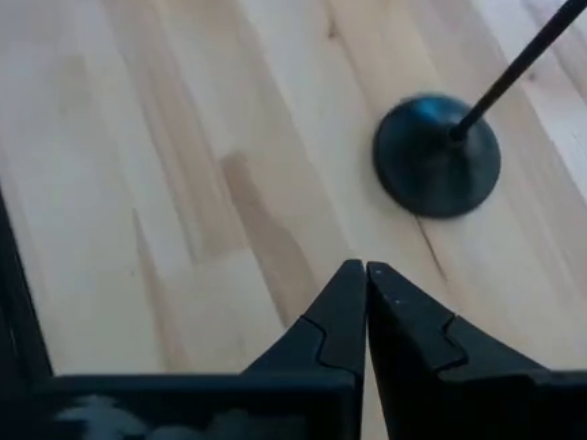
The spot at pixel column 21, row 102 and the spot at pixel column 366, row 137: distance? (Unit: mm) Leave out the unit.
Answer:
175
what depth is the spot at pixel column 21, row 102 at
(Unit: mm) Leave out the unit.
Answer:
228
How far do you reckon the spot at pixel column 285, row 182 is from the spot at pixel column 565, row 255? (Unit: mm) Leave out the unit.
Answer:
154
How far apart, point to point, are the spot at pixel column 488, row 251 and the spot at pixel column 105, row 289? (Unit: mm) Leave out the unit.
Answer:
188
